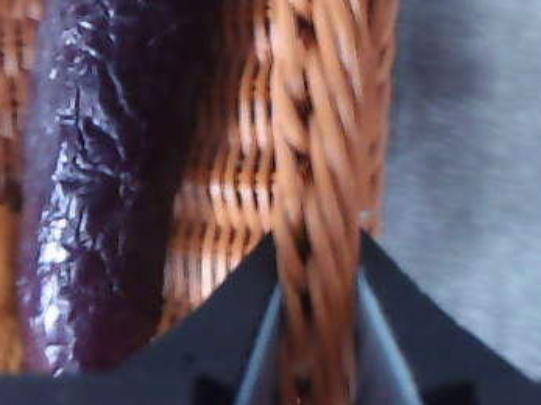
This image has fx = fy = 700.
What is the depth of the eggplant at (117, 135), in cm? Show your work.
Physical size ≈ 3.9 cm
Edge pixels: (27, 121), (187, 147)
Size in pixels = sqrt((187 - 27)^2 + (147 - 121)^2) = 162 px
Distance from the camera = focal length * physical size / size in pixels = 700 * 3.9 / 162 = 16.9 cm
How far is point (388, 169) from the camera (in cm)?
19.2
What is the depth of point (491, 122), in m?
0.178
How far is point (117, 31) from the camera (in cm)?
16.6
